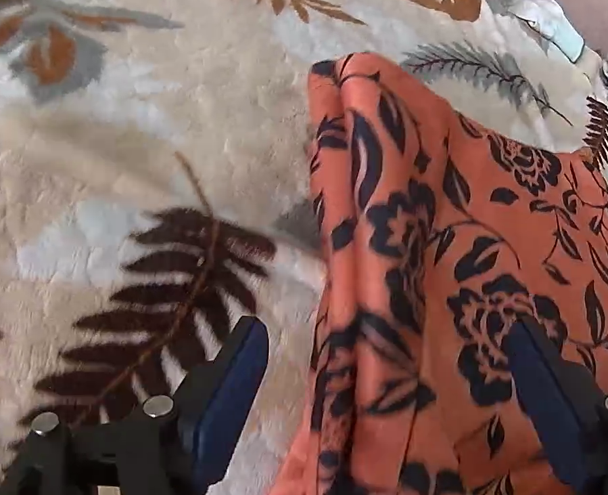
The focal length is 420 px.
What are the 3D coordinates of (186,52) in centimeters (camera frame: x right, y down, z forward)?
(-7.4, -11.1, 21.9)

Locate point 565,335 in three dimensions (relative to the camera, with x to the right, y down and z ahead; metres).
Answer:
(0.137, 0.050, 0.186)

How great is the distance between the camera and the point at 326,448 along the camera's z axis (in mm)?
129

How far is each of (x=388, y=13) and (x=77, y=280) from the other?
31.0 cm

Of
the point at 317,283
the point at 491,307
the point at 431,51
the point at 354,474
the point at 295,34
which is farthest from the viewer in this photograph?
the point at 431,51

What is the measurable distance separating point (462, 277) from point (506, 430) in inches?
3.04

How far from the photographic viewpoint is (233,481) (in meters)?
0.15

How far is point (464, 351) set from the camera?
164 millimetres

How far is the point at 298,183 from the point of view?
0.717ft

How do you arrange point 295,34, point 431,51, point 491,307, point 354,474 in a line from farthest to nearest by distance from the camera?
point 431,51, point 295,34, point 491,307, point 354,474

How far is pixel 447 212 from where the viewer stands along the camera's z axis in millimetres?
184

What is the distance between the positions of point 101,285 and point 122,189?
0.04m

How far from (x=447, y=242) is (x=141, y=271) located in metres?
0.14

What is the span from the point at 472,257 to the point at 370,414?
0.305ft

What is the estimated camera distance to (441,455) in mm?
122

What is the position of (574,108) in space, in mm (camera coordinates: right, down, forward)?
(305, -158, 383)

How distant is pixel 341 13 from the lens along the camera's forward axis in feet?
0.94

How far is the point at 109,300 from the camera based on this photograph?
0.16m

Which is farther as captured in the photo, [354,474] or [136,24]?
[136,24]

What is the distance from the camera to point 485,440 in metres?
0.16

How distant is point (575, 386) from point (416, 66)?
28.5cm

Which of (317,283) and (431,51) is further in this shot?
(431,51)
